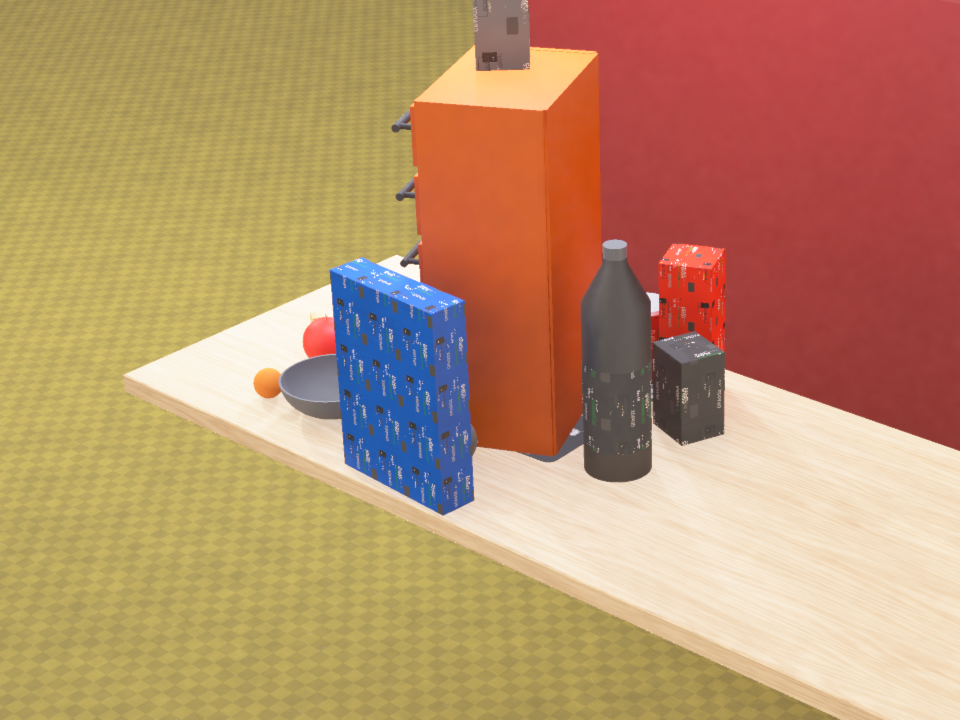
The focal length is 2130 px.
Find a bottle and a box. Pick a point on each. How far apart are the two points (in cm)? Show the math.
Bottle: pixel (616, 371), depth ~ 264.3 cm
Box: pixel (403, 384), depth ~ 262.5 cm
Gap in the image plane ~ 26.4 cm
Depth gap = 264.3 - 262.5 = 1.8 cm
Straight-line distance = sqrt(gap in the image plane**2 + depth gap**2) = sqrt(26.4**2 + 1.8**2) = 26.5 cm
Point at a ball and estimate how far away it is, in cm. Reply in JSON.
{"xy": [267, 383], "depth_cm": 294.1}
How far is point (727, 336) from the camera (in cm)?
342.1
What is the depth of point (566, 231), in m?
2.71
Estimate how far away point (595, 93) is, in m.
2.77
